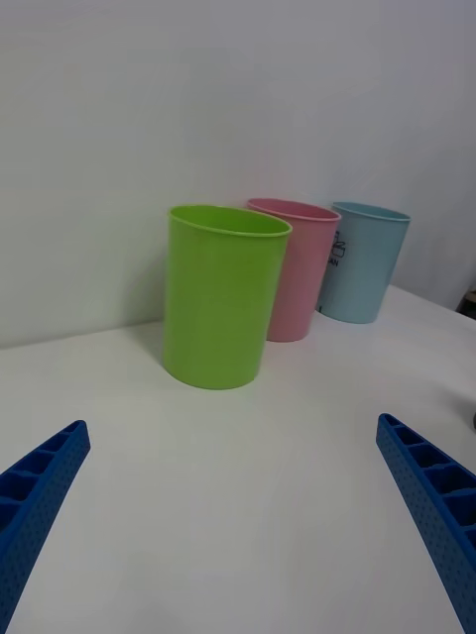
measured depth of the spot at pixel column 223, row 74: 545 millimeters
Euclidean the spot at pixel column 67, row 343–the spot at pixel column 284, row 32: 555 millimeters
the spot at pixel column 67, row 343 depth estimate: 560 millimeters
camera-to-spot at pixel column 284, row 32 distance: 569 millimeters
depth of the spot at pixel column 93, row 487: 354 millimeters
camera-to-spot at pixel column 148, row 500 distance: 350 millimeters
